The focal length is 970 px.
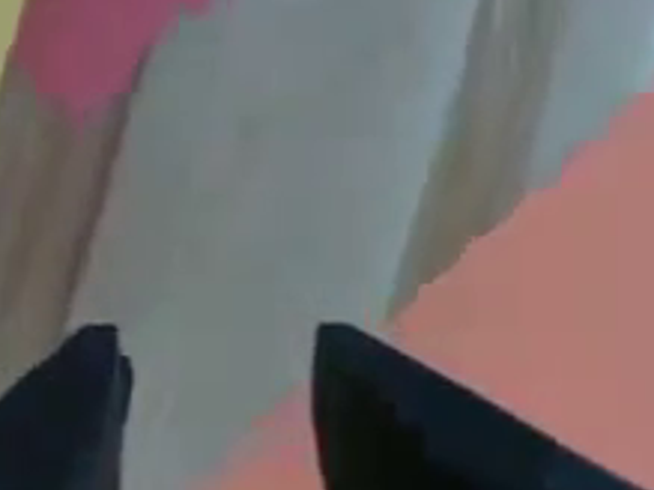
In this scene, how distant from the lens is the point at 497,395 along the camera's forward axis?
0.246 m

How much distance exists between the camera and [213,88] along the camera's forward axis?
204 mm

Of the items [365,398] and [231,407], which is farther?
[231,407]

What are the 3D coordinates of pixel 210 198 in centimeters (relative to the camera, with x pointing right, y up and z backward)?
(-2.6, 1.0, -20.7)

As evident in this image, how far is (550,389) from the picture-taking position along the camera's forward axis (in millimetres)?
252

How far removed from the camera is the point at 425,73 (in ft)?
0.740

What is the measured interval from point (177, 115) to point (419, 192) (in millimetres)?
61

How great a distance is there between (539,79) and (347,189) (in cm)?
5.5

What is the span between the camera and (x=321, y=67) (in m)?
0.214

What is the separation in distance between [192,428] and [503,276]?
0.272 feet

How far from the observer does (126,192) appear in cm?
19.9

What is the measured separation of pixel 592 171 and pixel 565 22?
37mm

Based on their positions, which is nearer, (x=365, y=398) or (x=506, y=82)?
(x=365, y=398)

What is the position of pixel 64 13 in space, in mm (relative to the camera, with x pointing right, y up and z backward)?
(-53, 47, -188)

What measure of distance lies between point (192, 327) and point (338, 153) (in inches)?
1.98

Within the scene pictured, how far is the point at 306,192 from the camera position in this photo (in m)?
0.217

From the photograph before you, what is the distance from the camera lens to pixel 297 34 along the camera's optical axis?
21.1cm

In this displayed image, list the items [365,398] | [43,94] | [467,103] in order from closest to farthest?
[365,398]
[43,94]
[467,103]

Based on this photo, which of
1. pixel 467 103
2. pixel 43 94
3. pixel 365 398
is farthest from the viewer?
pixel 467 103

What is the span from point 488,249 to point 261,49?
2.89 inches

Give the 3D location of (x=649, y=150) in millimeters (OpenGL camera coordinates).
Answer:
(77, 23, -255)

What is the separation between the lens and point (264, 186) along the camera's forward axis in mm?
212
